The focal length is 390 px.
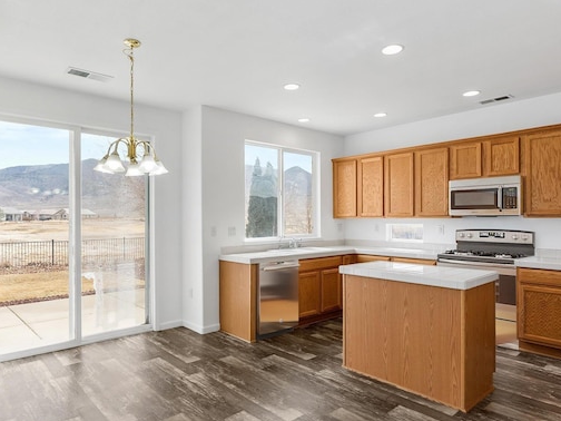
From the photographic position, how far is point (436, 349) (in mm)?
2941

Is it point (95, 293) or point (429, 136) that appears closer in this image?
point (95, 293)

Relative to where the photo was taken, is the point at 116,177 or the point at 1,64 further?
the point at 116,177

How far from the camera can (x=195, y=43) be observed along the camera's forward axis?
3083 mm

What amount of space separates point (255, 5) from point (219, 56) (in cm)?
85

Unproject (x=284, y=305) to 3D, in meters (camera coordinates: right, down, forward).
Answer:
(0.04, 1.15, 4.72)

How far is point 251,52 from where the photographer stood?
328cm

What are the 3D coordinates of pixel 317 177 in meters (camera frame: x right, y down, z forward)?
(0.59, -0.52, 6.38)

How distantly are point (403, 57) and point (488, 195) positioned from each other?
2191 mm

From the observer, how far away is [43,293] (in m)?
4.00

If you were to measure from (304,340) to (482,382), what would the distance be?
194 centimetres

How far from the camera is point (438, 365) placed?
9.63 feet

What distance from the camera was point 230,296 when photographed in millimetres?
4662

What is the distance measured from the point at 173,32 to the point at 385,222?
4374mm

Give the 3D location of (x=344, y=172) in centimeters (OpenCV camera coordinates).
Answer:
(101, -61, 635)

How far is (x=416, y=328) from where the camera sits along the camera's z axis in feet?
10.0

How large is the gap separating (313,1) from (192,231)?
3082 millimetres

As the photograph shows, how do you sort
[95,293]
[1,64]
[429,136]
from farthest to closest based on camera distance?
[429,136], [95,293], [1,64]

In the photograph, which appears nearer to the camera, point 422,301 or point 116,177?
point 422,301

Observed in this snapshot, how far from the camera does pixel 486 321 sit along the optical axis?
3.14 metres

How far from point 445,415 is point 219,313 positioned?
111 inches

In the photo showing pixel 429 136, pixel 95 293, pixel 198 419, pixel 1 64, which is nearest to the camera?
pixel 198 419

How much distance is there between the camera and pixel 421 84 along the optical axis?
4150mm
